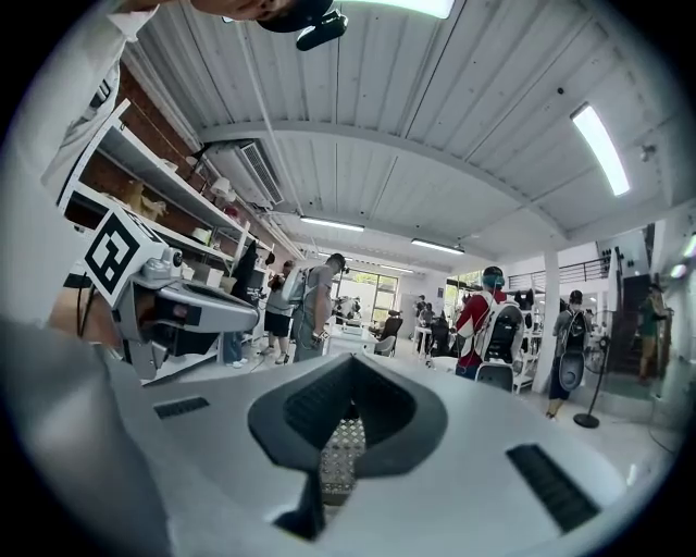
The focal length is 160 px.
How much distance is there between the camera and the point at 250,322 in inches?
6.12

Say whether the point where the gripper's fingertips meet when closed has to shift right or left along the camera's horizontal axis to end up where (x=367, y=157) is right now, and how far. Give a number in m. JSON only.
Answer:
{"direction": "right", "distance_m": 0.162}

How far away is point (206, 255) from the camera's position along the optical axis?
74.28 inches

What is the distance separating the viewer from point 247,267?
1.863 meters

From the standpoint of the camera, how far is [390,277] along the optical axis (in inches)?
192.25

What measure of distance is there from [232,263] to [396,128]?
2517 millimetres

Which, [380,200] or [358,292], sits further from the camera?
[358,292]

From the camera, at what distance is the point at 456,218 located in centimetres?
249.9

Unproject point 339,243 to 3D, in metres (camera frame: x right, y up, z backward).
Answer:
(-0.394, 0.821, -4.448)

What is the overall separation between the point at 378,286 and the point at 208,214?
428.0cm

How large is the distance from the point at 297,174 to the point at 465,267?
187.72 inches

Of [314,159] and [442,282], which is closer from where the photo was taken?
[314,159]

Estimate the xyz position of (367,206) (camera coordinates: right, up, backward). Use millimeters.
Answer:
(232, 1195, -2796)

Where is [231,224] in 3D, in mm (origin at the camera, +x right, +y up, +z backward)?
(-1577, 617, -1756)

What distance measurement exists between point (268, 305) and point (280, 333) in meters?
0.489

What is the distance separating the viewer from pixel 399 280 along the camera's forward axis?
4902 mm

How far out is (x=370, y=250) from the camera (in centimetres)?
438.2

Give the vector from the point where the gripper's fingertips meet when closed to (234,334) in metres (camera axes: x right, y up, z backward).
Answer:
(-1.517, -0.734, -1.622)

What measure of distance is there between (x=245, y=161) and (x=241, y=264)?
1.322 metres

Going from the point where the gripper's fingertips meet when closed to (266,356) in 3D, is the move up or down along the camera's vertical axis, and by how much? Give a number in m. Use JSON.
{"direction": "down", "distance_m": 1.339}

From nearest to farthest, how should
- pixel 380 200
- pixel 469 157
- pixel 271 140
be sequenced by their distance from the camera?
pixel 469 157 < pixel 271 140 < pixel 380 200

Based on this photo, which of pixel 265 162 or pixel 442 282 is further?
pixel 442 282

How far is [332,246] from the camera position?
435.5cm

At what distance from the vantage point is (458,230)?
2.839m

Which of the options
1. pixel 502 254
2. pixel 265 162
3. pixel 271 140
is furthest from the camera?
pixel 502 254

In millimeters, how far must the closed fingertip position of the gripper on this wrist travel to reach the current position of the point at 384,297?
4803

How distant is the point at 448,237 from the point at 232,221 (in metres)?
3.915
